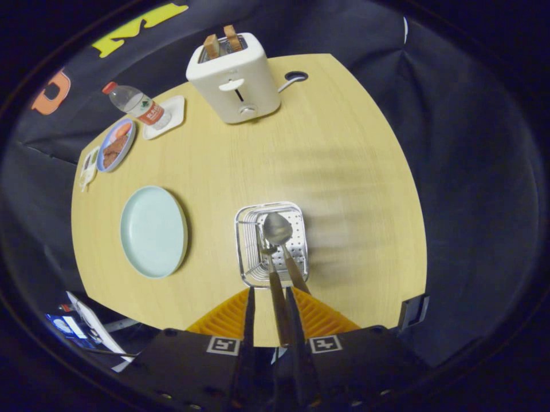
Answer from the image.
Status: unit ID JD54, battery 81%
(1) How far does the camera sit from the small white tray at 168,117 in inches?
Solution: 14.3 in.
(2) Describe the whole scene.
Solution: A pale wooden table holds a white toaster with bread in it, an empty pale green plate, a bottle with a red cap, and a dish of food. A gripper with orange fingers reaches toward a metal basket with a metal utensil in it. Dark fabric surrounds the table.
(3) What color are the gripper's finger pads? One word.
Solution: Orange
(4) i need the depth for the white toaster at 234,78
In inches, please.
Solution: 7.8 in.
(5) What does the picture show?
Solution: It shows a gripper over a wooden table with a toaster, plates, a bottle and a metal basket.
(6) Find how much deeper the light blue plate at 153,231 is than the point at 249,304 in this image. In inches, please.
Solution: 8.4 in.
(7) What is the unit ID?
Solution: The unit ID is JD54.
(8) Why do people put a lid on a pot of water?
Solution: A lid keeps the heat in so the water boils faster.
(9) For the pale wood tabletop at 346,172 and the point at 176,151, which is farther from the camera?
Solution: The point at 176,151.
